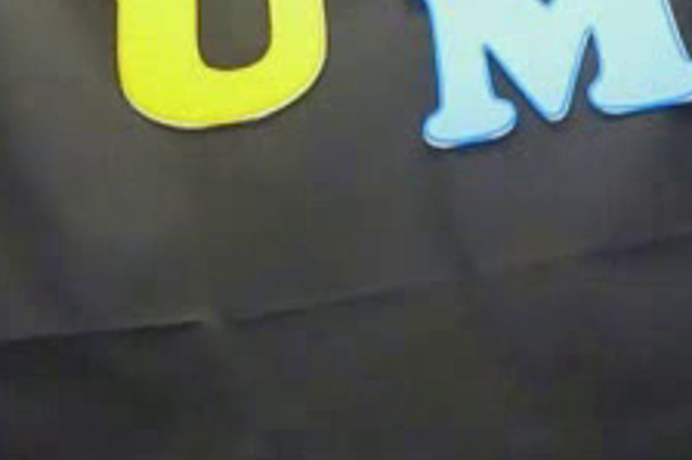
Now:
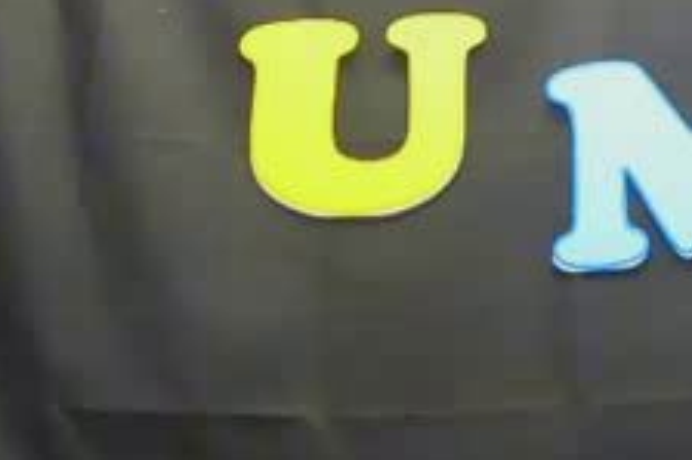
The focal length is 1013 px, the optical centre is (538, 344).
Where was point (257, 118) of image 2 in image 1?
[123, 44]
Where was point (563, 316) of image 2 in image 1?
[441, 192]
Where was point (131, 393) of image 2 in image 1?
[27, 320]
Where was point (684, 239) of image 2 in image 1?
[549, 103]
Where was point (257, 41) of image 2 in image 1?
out of view
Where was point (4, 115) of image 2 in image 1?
out of view
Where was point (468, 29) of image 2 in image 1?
out of view
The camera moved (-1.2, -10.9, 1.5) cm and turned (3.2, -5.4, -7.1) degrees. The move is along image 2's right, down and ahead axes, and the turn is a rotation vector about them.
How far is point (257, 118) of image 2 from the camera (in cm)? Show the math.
Same point in image 1: (123, 44)
Lens distortion: too large to triangulate
Estimated depth ≈ 130.6 cm
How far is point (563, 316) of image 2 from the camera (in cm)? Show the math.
Same point in image 1: (441, 192)
Lens distortion: too large to triangulate
Estimated depth ≈ 123.3 cm
